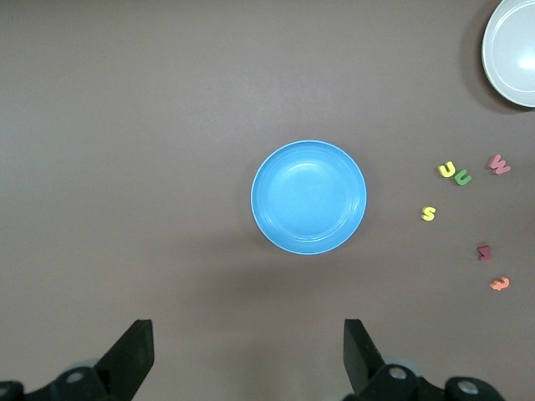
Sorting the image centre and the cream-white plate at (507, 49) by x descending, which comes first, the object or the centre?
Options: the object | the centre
the object
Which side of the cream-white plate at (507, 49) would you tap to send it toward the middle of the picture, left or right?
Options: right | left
right
